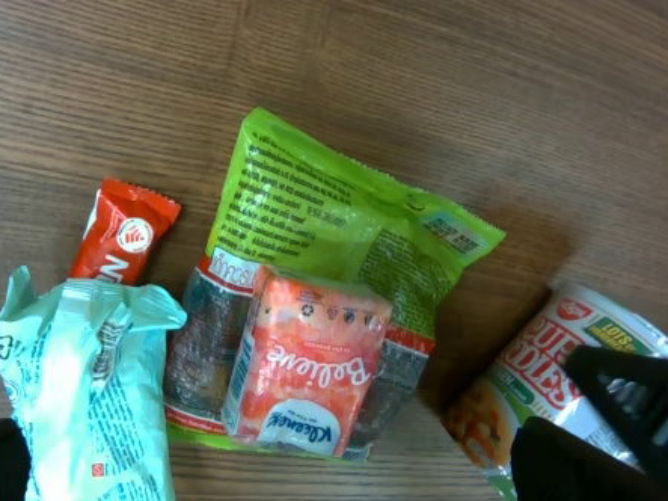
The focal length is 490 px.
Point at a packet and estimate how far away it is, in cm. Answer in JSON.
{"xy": [82, 334], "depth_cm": 17.6}
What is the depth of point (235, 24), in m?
0.207
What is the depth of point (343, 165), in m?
0.191
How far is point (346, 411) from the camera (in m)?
0.204
